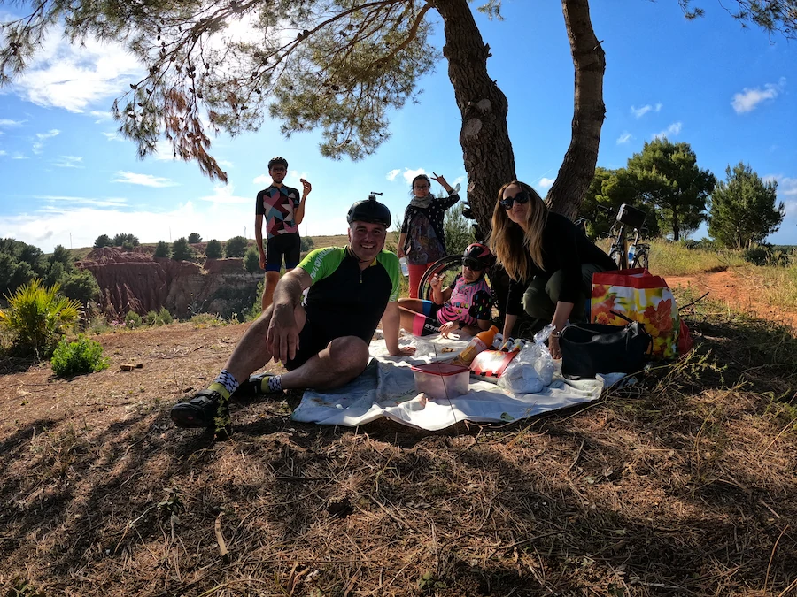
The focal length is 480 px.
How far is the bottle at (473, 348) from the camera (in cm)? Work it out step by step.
Edges: (459, 364), (496, 327)
Actual span: about 34.0 cm
Apparent span = sqrt((496 - 459)^2 + (364 - 327)^2) = 52 px
Depth = focal length * actual span / apparent span = 480 * 34.0 / 52 = 313.8 cm
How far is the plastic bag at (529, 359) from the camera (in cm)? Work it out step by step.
Edges: (553, 327), (505, 389)
Actual span: about 41.8 cm
Apparent span = sqrt((553 - 505)^2 + (389 - 327)^2) = 78 px
Depth = focal length * actual span / apparent span = 480 * 41.8 / 78 = 257.2 cm
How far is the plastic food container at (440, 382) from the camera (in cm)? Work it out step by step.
Edges: (414, 380), (469, 380)
Actual span: about 28.1 cm
Apparent span = 469 - 414 = 55 px
Depth = focal length * actual span / apparent span = 480 * 28.1 / 55 = 245.2 cm
